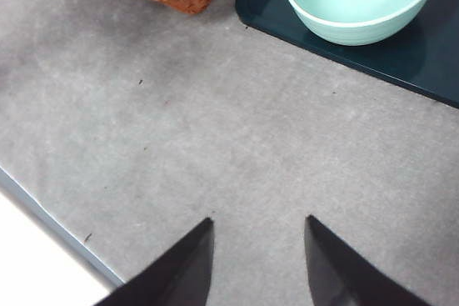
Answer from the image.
The distance from the gripper fingertips to the dark tray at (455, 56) is what?
25.8 cm.
